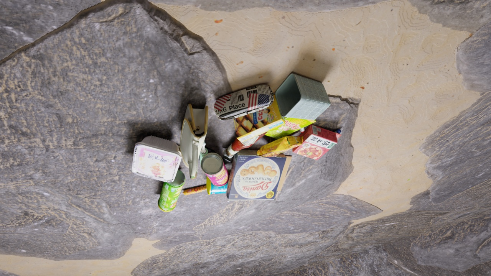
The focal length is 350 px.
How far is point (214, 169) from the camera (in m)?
1.113
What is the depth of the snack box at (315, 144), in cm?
117.0
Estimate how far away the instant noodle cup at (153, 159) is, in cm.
107.1
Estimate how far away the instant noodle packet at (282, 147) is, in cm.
113.0
